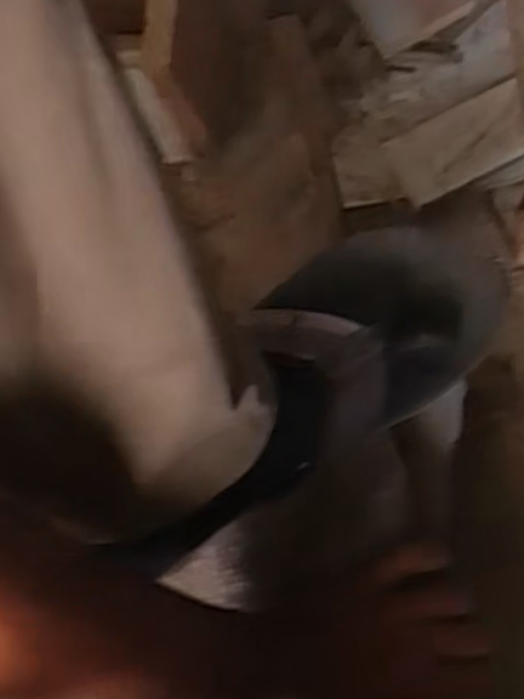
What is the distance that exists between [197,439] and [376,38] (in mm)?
446

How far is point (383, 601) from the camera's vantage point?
44.8 centimetres

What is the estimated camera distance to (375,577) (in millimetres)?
454

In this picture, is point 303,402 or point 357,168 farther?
point 357,168

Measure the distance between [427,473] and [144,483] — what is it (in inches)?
7.83

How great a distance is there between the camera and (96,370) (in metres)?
0.325

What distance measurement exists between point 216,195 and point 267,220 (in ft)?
0.137

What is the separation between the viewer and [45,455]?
1.144ft

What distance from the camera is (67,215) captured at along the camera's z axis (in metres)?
0.272

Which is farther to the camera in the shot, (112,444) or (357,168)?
(357,168)

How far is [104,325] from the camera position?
1.021 ft

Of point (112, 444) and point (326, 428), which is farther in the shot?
point (326, 428)

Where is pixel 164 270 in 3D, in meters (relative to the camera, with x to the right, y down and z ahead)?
(-0.032, -0.025, 0.297)

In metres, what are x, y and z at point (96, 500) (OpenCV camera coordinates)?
(-0.069, 0.063, 0.371)

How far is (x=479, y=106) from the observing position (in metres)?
0.685

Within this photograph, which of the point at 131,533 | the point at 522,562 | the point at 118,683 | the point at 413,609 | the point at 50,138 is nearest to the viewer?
the point at 50,138

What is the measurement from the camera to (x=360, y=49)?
0.699m

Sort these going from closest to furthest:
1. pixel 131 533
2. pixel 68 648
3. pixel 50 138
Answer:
pixel 50 138, pixel 68 648, pixel 131 533

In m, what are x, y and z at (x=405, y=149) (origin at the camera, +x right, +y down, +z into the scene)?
(0.108, -0.148, 0.677)

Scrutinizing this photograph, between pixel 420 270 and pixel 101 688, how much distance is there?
0.905 feet

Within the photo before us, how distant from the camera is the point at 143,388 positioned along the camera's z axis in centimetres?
33.4

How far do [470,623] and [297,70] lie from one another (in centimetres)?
44.1

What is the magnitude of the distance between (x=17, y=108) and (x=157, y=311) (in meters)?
0.091
